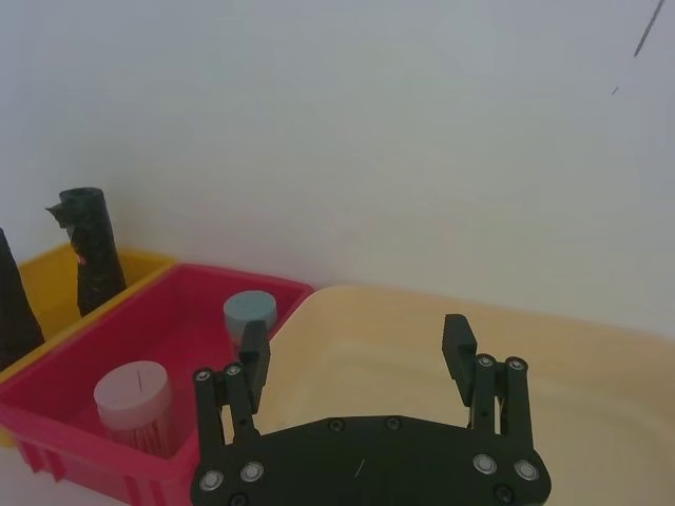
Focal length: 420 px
Depth reading at the point at (504, 349), in centimetres? A rough figure will do.
41 centimeters
Which is nearer to the camera, would you say: the point at (197, 270) or the point at (561, 317)?
the point at (561, 317)
how far the point at (197, 270) from the point at (91, 446)
I need it in centimetres. A rough figure will do.
24 centimeters
What depth does the camera see the point at (352, 431) at, in centimetres? A rough figure will do.
11 centimeters
